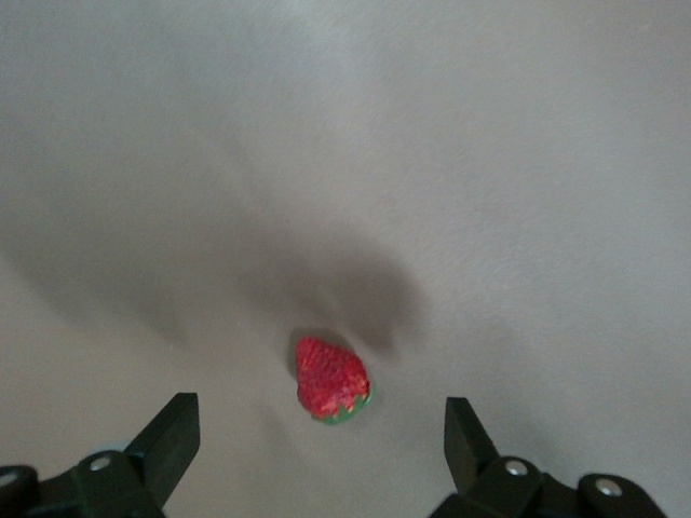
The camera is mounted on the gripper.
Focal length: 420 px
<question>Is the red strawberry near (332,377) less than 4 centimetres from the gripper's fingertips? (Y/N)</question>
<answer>Y</answer>
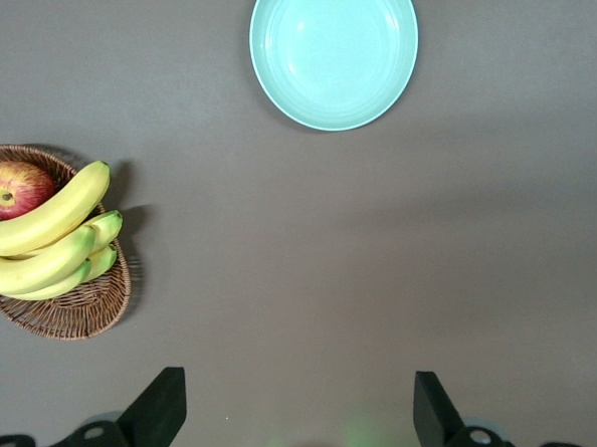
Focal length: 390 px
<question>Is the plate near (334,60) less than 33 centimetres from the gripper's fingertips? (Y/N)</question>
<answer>N</answer>
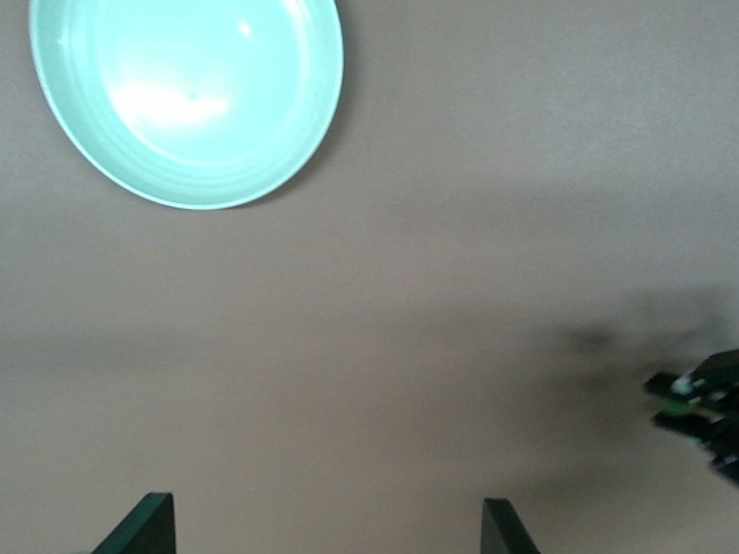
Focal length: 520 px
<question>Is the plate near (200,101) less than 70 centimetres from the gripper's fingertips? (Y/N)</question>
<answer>Y</answer>
